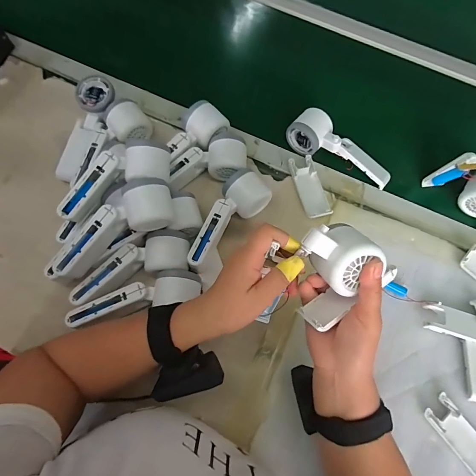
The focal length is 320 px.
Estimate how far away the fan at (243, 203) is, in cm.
46.9
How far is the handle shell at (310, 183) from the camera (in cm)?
51.5
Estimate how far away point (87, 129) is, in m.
0.472
